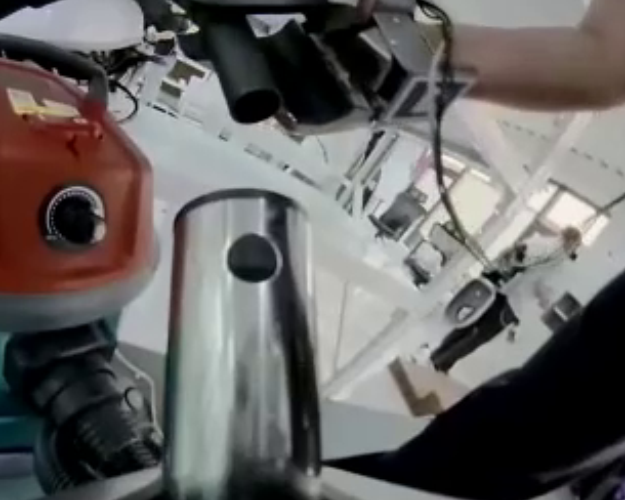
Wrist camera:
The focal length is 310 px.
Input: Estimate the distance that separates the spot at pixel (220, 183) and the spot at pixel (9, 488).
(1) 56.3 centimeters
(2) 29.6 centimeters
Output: (1)
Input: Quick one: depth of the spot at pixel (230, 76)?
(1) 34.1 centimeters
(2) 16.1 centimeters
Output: (2)
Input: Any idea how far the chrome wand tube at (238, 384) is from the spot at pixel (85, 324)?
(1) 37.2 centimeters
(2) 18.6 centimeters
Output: (2)
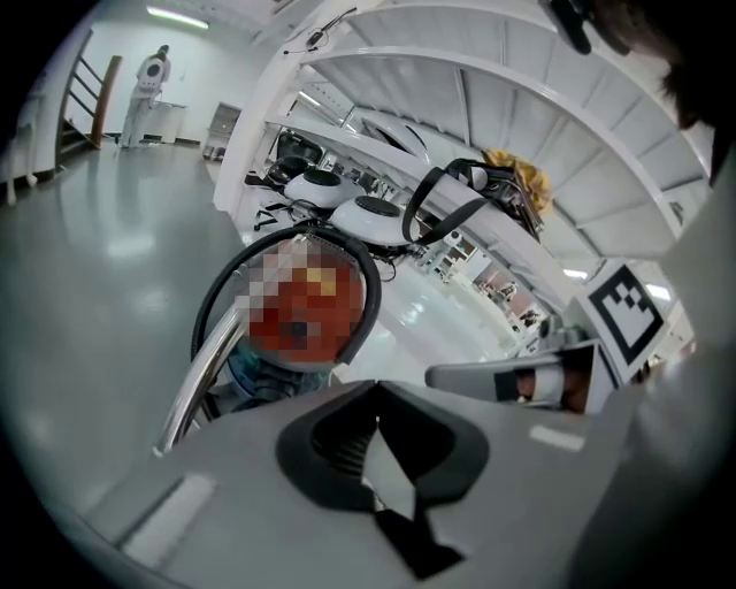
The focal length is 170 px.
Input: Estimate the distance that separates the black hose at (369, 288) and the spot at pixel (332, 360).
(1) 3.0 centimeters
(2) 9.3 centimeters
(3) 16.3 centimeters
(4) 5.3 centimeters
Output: (3)
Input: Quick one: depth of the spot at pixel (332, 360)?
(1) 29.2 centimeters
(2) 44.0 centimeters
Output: (1)
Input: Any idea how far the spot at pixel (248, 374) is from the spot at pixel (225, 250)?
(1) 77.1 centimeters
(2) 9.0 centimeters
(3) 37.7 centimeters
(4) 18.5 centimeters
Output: (1)
